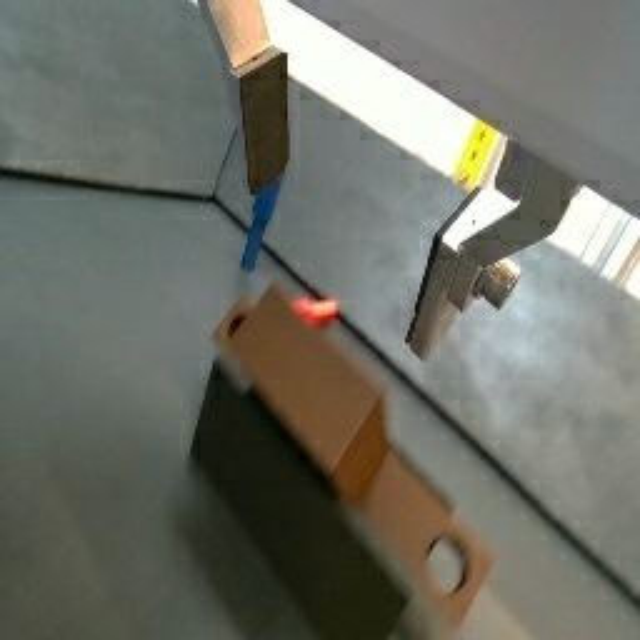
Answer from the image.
Prompt: How far away does point (353, 388) sit from the point where this was shot? [cm] No need to be exact.
Response: roughly 14 cm

Prompt: How far does point (193, 76) lie from the point of view of this shot? [cm] No need to be exact.
Response: roughly 50 cm

Prompt: Okay, how far behind point (221, 553) does point (371, 146) sit? [cm] No need to be exact.
Response: roughly 32 cm

Prompt: Camera-to-point (21, 318) range? [cm] No need to be exact.
Response: roughly 23 cm

